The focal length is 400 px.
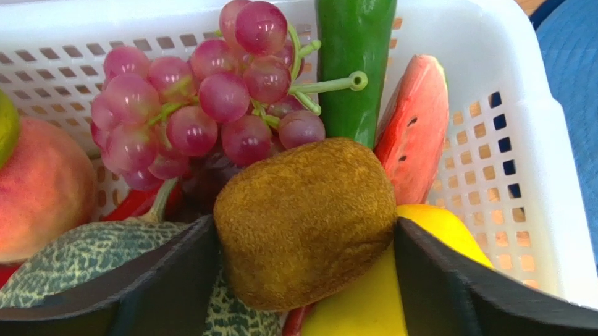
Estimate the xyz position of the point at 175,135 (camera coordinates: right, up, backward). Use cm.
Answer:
(-4.3, 1.1, -14.3)

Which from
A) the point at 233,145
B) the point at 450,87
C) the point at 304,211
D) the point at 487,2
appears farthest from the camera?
the point at 450,87

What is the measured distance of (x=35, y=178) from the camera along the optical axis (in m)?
0.19

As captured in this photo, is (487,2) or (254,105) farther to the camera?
(487,2)

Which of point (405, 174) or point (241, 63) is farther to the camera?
point (405, 174)

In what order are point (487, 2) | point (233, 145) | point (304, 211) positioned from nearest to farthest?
1. point (304, 211)
2. point (233, 145)
3. point (487, 2)

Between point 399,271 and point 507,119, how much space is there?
85 mm

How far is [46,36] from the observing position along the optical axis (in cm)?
17.2

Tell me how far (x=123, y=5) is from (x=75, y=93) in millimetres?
61

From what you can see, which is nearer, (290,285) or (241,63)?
(290,285)

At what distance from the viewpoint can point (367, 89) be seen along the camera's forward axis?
0.16 m

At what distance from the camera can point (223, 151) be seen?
0.15 metres

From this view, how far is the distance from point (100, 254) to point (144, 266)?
0.05 m

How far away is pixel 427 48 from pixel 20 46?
179 millimetres

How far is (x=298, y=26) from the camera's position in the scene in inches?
6.69

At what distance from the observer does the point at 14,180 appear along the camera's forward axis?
0.18m

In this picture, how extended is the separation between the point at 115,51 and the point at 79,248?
0.246 feet

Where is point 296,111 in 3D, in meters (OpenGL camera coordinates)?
(-0.001, 0.021, -0.147)

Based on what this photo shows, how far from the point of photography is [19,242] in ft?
0.63

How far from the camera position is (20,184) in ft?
0.61

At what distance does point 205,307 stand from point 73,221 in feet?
0.40

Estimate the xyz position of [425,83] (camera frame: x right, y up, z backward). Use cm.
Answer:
(5.6, 3.7, -17.6)

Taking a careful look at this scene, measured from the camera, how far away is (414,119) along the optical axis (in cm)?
17.8
